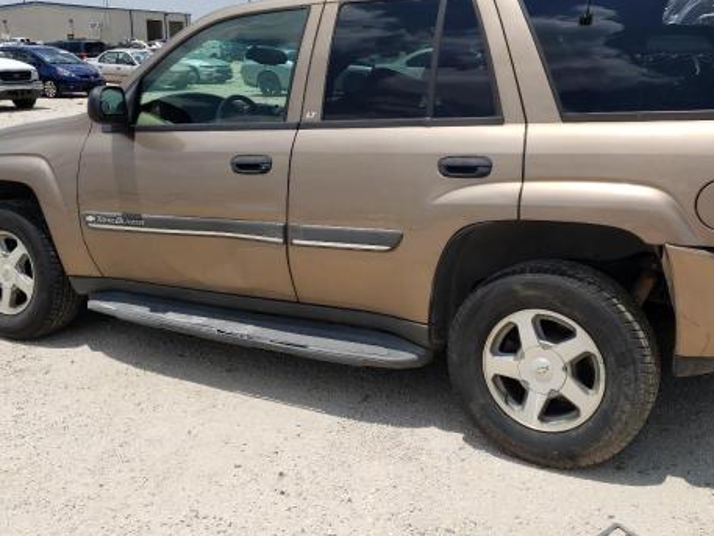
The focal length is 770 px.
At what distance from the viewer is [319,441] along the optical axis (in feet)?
10.9

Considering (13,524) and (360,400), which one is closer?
(13,524)

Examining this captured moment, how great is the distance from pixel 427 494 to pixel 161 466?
1.08 metres

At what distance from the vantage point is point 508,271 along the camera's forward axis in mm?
2999

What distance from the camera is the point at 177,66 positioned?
12.7 ft

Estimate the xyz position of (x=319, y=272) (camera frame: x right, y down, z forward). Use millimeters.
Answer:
(-164, 19, 3423)

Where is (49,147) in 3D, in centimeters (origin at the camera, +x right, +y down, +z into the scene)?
(-163, -64, 418)

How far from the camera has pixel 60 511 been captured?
291cm

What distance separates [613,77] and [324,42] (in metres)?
1.31

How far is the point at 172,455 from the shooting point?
10.7 feet

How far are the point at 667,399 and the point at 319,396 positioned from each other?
1633 millimetres

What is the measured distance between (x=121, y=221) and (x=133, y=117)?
0.52 metres

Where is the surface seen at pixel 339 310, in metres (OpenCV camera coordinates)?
(-0.07, 0.19, 3.48)

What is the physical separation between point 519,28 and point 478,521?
185cm

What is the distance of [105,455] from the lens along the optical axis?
10.8 ft

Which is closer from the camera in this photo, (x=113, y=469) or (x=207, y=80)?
(x=113, y=469)

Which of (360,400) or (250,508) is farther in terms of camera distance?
(360,400)

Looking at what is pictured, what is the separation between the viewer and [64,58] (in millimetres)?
23754

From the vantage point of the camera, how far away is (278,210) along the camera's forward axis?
3437mm

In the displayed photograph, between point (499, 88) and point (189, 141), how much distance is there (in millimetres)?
1539

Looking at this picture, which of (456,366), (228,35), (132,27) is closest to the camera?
(456,366)

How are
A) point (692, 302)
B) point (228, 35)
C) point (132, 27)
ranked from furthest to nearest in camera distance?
point (132, 27) > point (228, 35) > point (692, 302)

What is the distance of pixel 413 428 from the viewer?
133 inches
